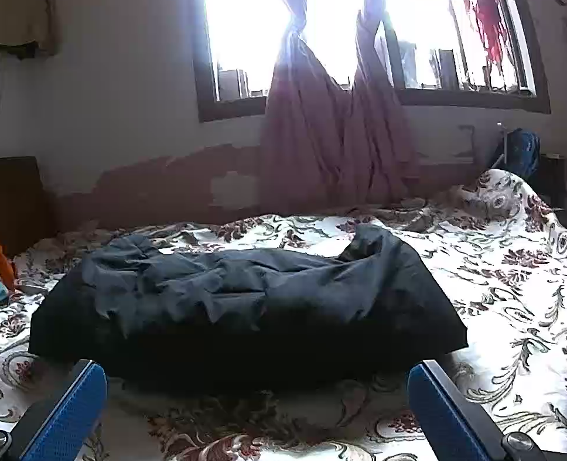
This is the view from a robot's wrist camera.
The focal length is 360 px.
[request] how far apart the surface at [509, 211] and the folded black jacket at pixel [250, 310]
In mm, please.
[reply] Somewhere around 1195 mm.
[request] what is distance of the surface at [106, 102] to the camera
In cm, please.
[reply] The surface at [106, 102] sits about 153.3 cm away.
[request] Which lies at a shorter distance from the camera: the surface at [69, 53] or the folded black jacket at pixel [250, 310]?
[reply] That would be the folded black jacket at pixel [250, 310].
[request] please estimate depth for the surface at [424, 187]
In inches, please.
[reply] 62.3 in.
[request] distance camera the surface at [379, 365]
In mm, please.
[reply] Depth: 352 mm.
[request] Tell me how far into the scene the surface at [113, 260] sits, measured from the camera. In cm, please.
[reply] Depth: 50.4 cm.
